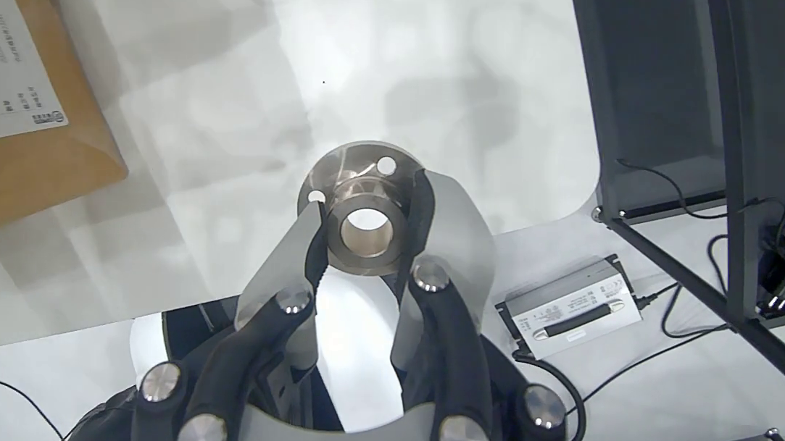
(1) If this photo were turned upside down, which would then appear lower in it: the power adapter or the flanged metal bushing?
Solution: The flanged metal bushing.
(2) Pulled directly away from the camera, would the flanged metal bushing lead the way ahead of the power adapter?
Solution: No.
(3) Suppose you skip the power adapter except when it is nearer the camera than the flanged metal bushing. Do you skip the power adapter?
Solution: Yes.
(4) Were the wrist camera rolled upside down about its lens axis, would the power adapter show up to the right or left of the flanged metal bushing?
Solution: Left.
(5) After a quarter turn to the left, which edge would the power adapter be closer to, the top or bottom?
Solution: Top.
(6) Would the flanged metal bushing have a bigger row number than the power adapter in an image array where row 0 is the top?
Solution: No.
